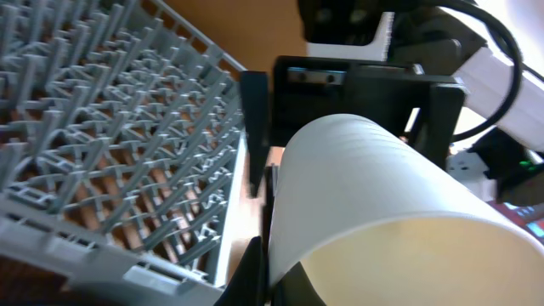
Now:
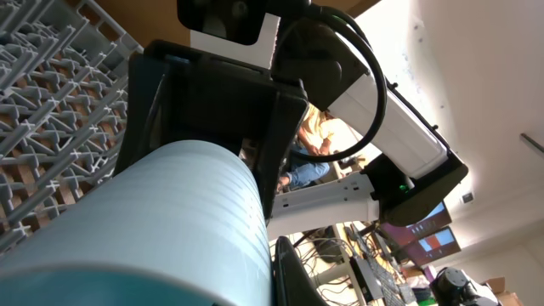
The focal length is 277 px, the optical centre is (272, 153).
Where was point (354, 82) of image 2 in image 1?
[471, 57]
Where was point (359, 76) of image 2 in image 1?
[476, 50]
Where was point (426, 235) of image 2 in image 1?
[537, 218]
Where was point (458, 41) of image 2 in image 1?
out of view
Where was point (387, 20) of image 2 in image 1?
out of view
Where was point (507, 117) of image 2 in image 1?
out of view
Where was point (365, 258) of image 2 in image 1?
hidden
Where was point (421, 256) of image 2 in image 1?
hidden
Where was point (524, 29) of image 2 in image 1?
out of view
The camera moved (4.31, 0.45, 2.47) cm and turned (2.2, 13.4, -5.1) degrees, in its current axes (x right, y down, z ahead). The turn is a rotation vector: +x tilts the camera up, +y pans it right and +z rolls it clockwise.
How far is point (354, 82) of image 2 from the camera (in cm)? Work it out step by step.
Match in image 1: (471, 57)
Lens distortion: small
Corrected for the turn = (471, 57) rotated by (-2.2, -13.4, 5.1) degrees = (390, 93)
Disparity in x = 390 − 354 = 36 px
Pixels from centre = 390 − 272 = 118 px
Depth = (focal length × move right − pixels from centre × move ahead) / disparity = (277 × 4.31 − 118 × 2.47) / 36 = (1193.87 − 291.46) / 36 = 902.41 / 36 = 25.1 cm
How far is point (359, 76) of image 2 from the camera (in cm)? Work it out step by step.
Match in image 1: (476, 50)
Lens distortion: small
Corrected for the turn = (476, 50) rotated by (-2.2, -13.4, 5.1) degrees = (394, 87)
Disparity in x = 394 − 359 = 35 px
Pixels from centre = 394 − 272 = 122 px
Depth = (focal length × move right − pixels from centre × move ahead) / disparity = (277 × 4.31 − 122 × 2.47) / 35 = (1193.87 − 301.34) / 35 = 892.53 / 35 = 25.5 cm
